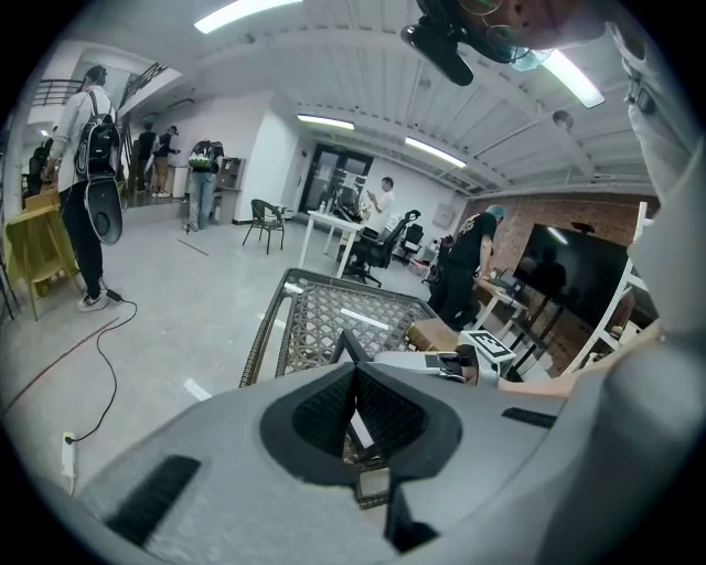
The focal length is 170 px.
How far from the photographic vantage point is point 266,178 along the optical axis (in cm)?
306.2

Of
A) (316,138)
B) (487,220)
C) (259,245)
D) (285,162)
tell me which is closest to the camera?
(487,220)

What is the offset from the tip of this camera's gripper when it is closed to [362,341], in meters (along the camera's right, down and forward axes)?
(0.014, 0.094, 0.290)

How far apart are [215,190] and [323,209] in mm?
2312

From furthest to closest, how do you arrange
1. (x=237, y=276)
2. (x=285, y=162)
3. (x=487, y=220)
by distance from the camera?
(x=285, y=162)
(x=237, y=276)
(x=487, y=220)

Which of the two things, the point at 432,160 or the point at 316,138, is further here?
the point at 316,138

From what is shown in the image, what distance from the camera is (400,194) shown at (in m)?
4.278

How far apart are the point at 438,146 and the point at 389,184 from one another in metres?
1.621

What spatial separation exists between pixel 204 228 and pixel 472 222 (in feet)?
12.252

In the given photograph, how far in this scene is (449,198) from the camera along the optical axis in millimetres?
4065

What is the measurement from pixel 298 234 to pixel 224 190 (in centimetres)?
176.1

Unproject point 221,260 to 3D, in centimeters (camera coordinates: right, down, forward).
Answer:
(-152.3, -24.4, 162.1)

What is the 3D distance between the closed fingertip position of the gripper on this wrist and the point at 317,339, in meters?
0.271

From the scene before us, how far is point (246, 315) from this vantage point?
1139 mm

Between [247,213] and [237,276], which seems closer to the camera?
[237,276]

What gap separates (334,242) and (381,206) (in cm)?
186.7

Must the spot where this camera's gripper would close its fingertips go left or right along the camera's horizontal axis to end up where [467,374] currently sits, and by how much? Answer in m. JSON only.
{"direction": "right", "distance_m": 0.132}

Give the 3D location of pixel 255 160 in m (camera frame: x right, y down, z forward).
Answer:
(-1.892, -2.348, 2.522)

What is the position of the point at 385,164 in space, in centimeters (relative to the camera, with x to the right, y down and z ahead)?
(89.4, -328.9, 407.7)

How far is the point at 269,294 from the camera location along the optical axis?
1.464 meters

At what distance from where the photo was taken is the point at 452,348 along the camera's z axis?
39.2 centimetres

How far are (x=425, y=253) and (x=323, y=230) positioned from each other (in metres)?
3.078

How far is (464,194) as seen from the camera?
3948mm

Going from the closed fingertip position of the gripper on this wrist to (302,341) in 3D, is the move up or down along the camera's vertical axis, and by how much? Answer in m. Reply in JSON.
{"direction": "down", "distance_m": 0.073}

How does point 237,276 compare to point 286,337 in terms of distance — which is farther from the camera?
point 237,276

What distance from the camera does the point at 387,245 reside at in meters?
2.047

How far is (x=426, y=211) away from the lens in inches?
169.83
